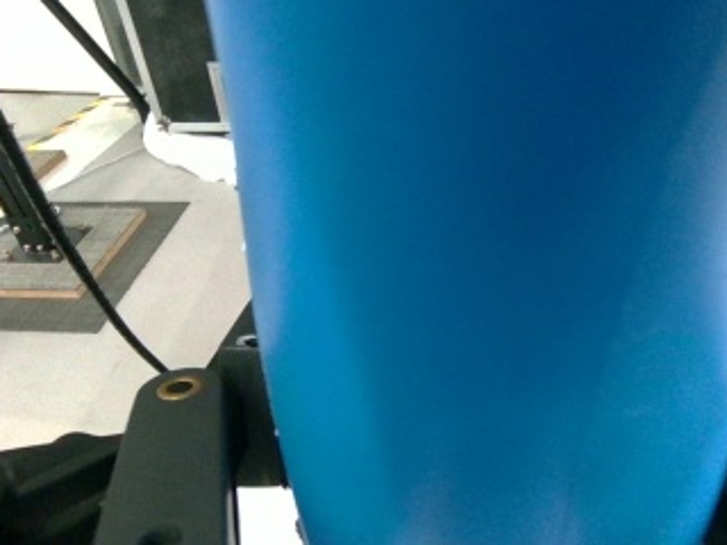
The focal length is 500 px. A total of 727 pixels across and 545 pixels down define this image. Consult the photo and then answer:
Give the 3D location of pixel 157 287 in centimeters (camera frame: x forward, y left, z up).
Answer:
(132.8, 53.9, -3.9)

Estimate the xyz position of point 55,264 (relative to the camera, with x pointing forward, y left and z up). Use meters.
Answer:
(1.415, 0.856, 0.022)

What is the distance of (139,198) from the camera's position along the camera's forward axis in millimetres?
1715

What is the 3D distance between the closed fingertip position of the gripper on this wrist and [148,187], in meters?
1.86

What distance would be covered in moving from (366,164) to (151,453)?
49 millimetres

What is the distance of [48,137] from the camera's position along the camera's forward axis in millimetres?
2205

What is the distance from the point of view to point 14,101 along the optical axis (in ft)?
8.63

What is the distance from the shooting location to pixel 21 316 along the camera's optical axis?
126.4 centimetres

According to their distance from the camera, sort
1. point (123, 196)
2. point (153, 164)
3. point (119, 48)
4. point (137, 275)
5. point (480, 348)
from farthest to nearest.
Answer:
point (119, 48) > point (153, 164) > point (123, 196) > point (137, 275) > point (480, 348)

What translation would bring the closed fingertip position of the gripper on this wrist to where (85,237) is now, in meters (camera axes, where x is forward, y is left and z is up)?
(1.408, 0.847, 0.112)

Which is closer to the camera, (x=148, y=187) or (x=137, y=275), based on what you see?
(x=137, y=275)

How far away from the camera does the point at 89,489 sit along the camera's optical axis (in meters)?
0.07

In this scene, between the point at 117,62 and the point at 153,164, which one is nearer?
the point at 153,164

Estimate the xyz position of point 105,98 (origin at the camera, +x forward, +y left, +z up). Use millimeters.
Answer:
(2559, 1304, 883)

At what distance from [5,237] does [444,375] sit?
184.7 cm

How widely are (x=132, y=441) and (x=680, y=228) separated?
69 millimetres

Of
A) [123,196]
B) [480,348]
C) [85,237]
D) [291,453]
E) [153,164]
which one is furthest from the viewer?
[153,164]

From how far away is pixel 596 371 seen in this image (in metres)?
0.05

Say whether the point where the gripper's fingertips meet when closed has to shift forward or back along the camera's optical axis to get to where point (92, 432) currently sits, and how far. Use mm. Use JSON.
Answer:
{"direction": "forward", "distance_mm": 870}

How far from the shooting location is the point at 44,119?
240.1cm

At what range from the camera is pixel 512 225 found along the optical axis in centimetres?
4.0

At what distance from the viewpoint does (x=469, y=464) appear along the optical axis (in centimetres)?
5.2

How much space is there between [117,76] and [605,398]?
237.8 centimetres

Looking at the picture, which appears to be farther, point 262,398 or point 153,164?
point 153,164

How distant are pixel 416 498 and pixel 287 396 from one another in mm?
20

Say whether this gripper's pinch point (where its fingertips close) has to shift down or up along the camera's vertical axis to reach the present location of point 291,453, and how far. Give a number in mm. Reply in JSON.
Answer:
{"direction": "down", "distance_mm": 18}

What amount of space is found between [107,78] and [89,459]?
296.9cm
